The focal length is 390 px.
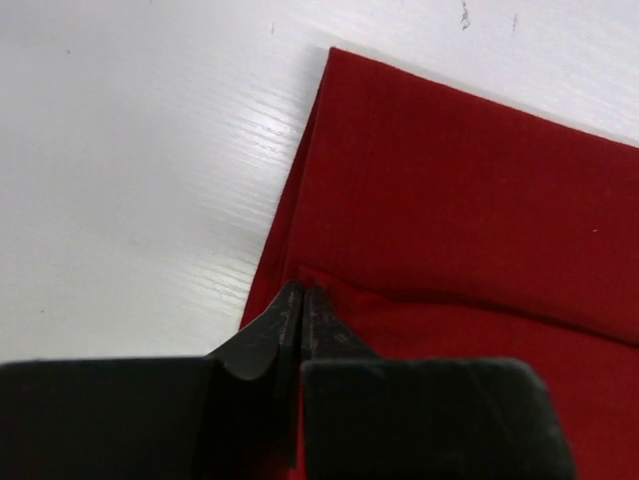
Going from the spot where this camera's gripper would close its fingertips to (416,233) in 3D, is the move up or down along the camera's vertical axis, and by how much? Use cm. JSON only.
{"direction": "up", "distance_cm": 2.1}

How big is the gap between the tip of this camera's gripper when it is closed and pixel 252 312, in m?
0.04

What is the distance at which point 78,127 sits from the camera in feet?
0.53

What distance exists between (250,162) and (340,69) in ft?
0.17

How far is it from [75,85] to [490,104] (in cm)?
16.7

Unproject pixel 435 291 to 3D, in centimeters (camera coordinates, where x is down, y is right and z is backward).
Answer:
(2.0, 4.9, -17.0)

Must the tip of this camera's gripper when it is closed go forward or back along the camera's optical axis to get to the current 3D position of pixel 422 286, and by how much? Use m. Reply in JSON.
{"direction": "forward", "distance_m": 0.019}

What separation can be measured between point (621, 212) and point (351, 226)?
0.364 ft

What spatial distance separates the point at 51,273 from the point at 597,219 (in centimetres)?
24.1

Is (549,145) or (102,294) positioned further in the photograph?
(102,294)

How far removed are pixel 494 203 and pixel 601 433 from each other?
0.417ft

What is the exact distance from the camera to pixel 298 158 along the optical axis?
0.523ft

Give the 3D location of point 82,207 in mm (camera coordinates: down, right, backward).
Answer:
(-17, -106, -170)

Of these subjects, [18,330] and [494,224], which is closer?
[494,224]

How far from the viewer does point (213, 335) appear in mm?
183

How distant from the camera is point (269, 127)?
15.9 centimetres

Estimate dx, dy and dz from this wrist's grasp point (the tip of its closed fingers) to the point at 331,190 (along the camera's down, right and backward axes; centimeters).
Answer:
(-3.9, 1.0, -1.1)

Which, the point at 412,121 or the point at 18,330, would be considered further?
the point at 18,330

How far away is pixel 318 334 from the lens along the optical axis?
0.09m

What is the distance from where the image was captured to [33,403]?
3.2cm

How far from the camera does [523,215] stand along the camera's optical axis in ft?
0.53

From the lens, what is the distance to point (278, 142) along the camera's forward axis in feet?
0.53

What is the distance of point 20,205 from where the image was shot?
17.1 centimetres

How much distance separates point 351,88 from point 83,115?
112 mm

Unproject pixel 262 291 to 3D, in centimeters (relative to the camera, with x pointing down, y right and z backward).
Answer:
(2.0, -2.7, -17.3)
